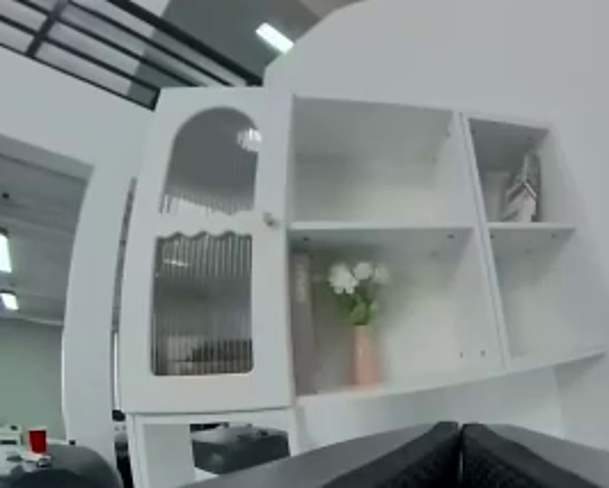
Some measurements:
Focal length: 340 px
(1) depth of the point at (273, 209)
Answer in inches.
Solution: 27.0
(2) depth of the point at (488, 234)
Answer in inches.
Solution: 26.2
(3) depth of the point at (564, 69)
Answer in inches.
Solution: 30.8
